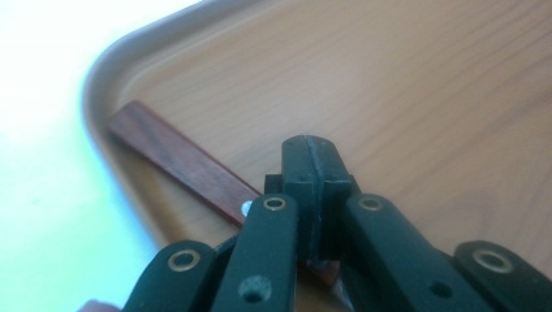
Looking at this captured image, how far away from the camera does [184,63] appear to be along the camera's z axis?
138mm

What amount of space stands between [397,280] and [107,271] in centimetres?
10.1

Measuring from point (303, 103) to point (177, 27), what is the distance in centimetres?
7.1

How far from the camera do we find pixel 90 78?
12.4cm

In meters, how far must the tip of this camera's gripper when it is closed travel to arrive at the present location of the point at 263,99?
0.045

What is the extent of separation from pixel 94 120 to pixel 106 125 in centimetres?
1.3

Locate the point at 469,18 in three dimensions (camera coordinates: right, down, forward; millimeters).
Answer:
(115, -82, 167)

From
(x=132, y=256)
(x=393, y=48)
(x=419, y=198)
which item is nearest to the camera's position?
(x=132, y=256)

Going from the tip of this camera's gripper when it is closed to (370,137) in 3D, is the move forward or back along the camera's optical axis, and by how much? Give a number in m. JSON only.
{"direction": "forward", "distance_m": 0.021}

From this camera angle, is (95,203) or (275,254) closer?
(275,254)

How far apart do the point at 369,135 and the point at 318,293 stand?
7.5cm

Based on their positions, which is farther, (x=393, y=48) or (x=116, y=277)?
(x=393, y=48)

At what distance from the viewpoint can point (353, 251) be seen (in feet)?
0.244

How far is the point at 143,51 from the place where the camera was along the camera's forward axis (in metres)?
0.135

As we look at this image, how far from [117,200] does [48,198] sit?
37 millimetres

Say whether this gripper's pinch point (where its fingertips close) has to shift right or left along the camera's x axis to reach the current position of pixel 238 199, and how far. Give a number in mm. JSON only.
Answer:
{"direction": "left", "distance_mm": 23}

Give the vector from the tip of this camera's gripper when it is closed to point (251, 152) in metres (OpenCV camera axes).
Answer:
(-0.020, -0.009, 0.013)

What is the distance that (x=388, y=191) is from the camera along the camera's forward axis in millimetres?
129

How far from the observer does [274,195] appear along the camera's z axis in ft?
0.257

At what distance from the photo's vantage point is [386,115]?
0.138 meters

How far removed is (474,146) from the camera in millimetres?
139

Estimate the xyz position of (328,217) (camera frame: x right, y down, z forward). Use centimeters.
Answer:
(1.5, 1.8, 8.3)

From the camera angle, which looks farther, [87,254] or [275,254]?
[87,254]

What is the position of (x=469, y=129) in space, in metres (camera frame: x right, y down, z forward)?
(0.097, -0.014, 0.142)

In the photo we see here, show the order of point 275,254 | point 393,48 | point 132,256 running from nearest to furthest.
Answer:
point 275,254
point 132,256
point 393,48

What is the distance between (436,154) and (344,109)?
4.9 cm

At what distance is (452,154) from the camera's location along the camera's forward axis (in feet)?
0.449
